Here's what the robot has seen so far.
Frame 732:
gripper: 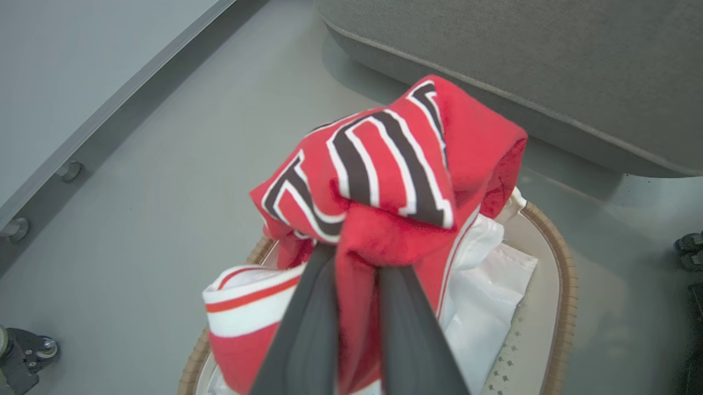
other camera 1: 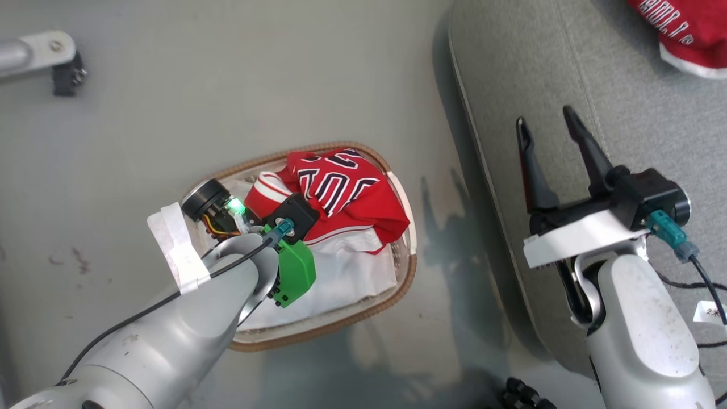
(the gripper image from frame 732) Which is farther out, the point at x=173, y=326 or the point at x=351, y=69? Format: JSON {"estimate": "point at x=351, y=69"}
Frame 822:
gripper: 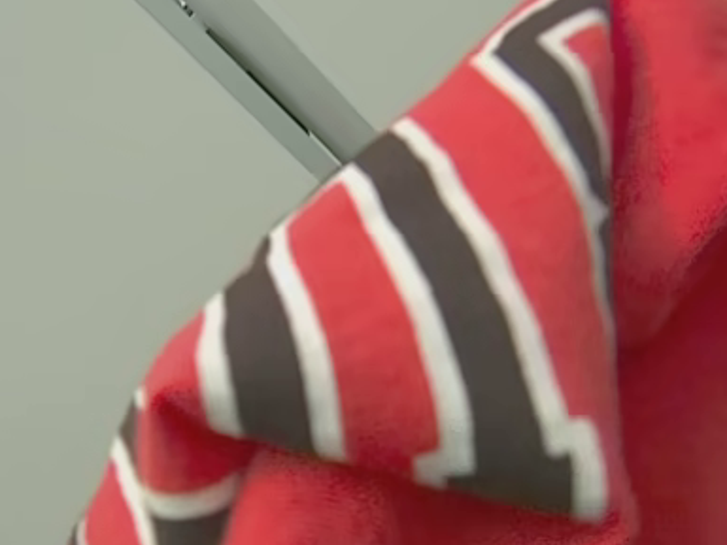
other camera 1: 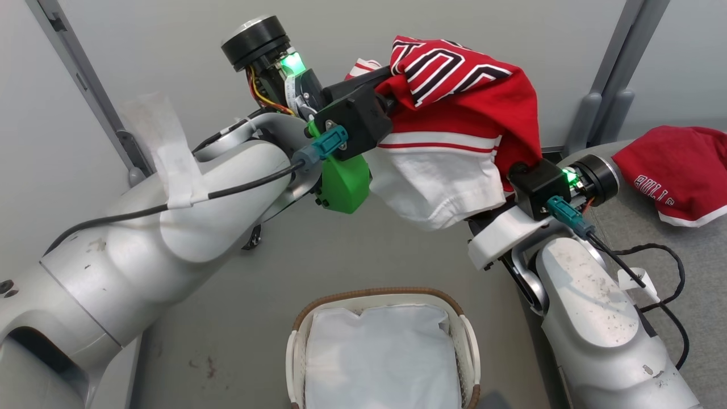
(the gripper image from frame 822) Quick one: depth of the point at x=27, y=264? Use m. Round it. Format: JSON {"estimate_m": 0.50}
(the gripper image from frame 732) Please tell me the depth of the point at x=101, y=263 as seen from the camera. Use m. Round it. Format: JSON {"estimate_m": 0.37}
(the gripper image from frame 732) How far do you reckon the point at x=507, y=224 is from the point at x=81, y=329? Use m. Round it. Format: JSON {"estimate_m": 0.54}
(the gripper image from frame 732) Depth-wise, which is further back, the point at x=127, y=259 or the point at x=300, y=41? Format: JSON {"estimate": "point at x=300, y=41"}
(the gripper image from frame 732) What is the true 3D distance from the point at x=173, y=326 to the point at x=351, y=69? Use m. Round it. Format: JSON {"estimate_m": 0.49}
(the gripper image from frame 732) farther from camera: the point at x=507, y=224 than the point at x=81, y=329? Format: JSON {"estimate": false}
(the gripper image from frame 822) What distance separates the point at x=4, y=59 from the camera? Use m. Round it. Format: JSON {"estimate_m": 0.51}
